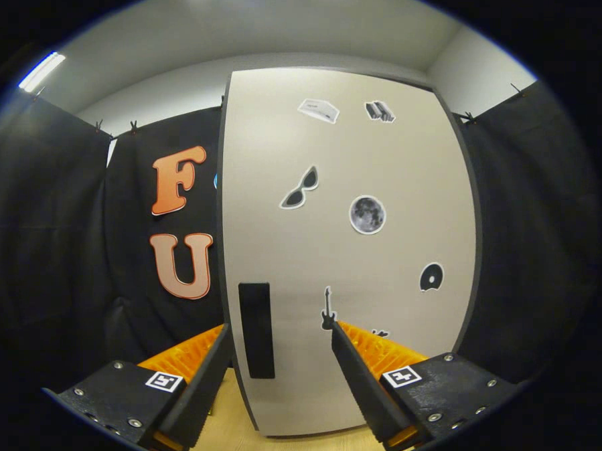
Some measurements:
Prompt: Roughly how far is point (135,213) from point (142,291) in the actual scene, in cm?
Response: ~40.6cm

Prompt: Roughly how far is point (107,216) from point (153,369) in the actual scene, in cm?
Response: ~104.8cm

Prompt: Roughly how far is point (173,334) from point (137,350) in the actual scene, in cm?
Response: ~23.0cm

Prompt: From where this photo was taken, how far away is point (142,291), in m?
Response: I'd say 0.750m.

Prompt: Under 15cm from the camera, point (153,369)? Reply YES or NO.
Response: YES

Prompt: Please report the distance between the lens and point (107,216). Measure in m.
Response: The depth is 0.715m.

